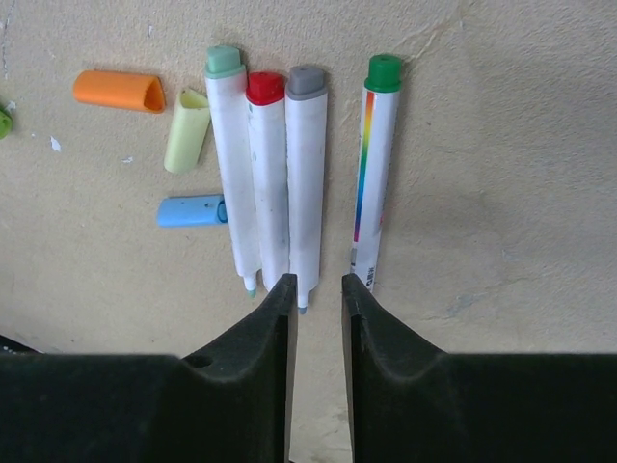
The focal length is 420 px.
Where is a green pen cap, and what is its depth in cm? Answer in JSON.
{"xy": [383, 81], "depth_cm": 11.4}
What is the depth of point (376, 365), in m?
0.069
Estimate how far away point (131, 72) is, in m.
0.145
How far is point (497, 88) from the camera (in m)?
0.115
